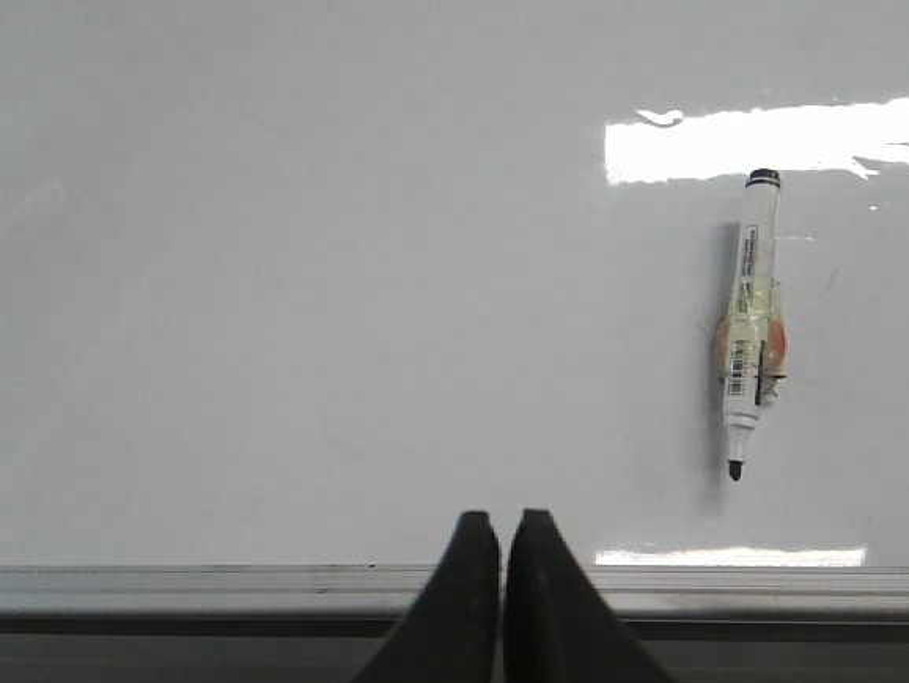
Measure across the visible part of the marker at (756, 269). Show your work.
Real span ≈ 11.7 cm
Edge pixels: (750, 434), (760, 169)
Apparent span = √((760 − 750)² + (434 − 169)²) = 265 px
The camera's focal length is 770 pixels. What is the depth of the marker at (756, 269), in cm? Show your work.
Distance from the camera = focal length × real span ÷ apparent span = 770 × 11.7 ÷ 265 = 34.0 cm
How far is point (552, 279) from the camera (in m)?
0.361
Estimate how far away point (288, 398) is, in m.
0.345
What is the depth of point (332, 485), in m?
0.332
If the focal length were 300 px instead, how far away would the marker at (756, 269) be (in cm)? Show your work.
Distance from the camera = focal length × real span ÷ apparent span = 300 × 11.7 ÷ 265 = 13.2 cm
